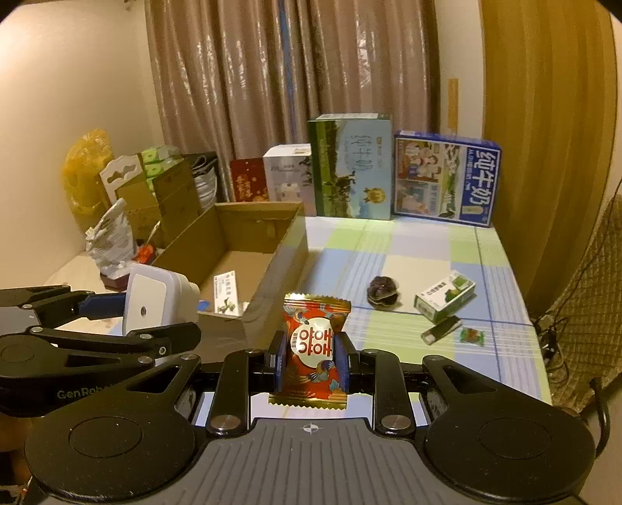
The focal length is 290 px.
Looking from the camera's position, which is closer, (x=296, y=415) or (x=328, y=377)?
(x=328, y=377)

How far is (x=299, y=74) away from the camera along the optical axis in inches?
52.30

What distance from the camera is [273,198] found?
80.4cm

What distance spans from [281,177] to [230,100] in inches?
45.32

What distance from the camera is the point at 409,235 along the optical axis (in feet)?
2.261

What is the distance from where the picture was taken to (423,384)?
0.082 m

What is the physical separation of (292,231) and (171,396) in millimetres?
458

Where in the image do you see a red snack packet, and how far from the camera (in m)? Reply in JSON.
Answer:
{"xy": [314, 345], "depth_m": 0.131}

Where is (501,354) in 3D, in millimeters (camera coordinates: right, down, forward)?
(308, 137, 380)

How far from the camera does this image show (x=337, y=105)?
141.8 centimetres

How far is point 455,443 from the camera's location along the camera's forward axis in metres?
0.046

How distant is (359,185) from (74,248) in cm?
171.5

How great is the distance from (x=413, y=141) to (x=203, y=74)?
1.517m

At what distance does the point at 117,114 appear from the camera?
4.720 feet

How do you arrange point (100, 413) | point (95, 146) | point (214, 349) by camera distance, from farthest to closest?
1. point (95, 146)
2. point (214, 349)
3. point (100, 413)

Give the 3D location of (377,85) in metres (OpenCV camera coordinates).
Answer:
(0.352, -0.966, 1.281)

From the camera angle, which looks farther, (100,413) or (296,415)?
(296,415)

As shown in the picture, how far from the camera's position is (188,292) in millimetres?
174
